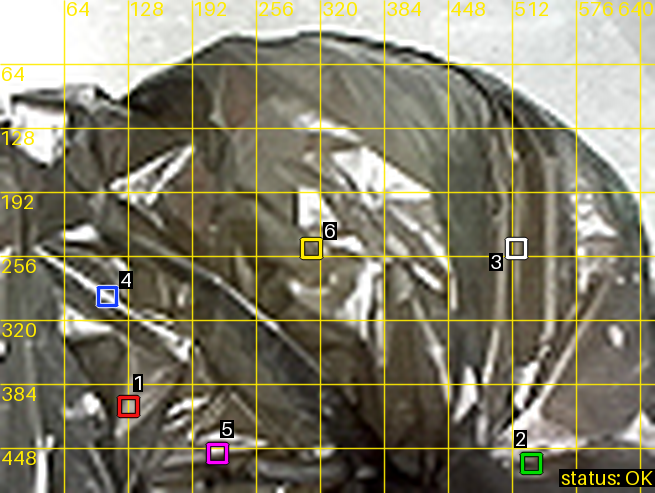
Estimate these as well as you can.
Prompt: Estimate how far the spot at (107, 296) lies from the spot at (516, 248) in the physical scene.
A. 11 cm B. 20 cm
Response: A

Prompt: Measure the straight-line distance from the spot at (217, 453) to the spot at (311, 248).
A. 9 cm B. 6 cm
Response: B

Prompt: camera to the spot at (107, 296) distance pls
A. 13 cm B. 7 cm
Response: A

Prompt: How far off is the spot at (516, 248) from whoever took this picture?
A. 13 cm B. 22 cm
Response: A

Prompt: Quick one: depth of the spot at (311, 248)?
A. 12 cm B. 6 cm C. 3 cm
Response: A

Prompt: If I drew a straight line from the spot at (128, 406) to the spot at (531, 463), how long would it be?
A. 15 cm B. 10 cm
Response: B

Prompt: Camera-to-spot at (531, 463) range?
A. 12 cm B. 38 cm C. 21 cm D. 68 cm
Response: A

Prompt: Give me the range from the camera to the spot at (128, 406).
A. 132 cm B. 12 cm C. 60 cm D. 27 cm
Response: B

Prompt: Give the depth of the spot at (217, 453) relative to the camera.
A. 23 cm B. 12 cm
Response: B

